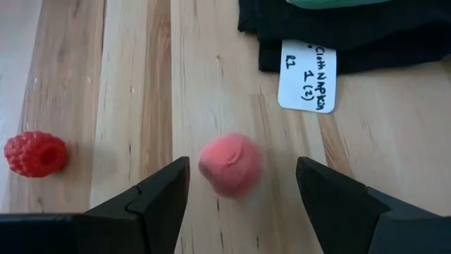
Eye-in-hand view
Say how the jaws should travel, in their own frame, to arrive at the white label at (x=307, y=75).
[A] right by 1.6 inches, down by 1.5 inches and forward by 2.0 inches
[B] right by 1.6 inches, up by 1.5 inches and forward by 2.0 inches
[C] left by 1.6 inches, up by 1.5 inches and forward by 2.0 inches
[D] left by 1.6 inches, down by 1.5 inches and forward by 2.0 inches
[B]
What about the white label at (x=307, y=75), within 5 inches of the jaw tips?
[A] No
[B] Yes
[B]
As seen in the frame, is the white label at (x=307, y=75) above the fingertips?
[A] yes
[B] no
[A]
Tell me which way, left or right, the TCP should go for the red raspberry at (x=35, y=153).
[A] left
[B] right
[A]
